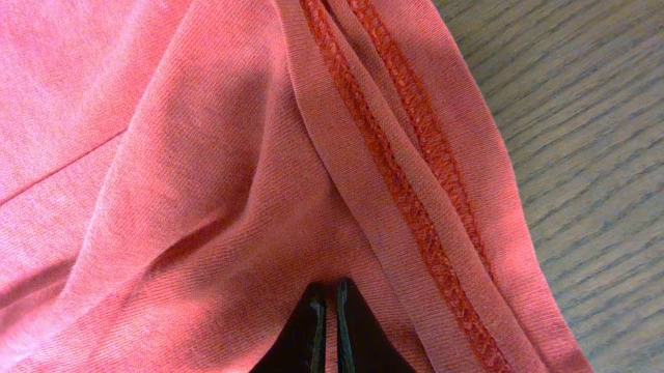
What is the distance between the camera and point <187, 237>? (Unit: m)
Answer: Around 0.099 m.
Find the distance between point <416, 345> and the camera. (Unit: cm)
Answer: 9.5 cm, roughly.
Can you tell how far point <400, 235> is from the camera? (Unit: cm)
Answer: It's roughly 9.3 cm from the lens.
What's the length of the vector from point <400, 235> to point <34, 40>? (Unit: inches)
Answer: Close to 4.9 in.
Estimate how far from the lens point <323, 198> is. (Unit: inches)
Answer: Close to 3.7 in.
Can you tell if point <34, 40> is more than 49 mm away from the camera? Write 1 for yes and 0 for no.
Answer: 1
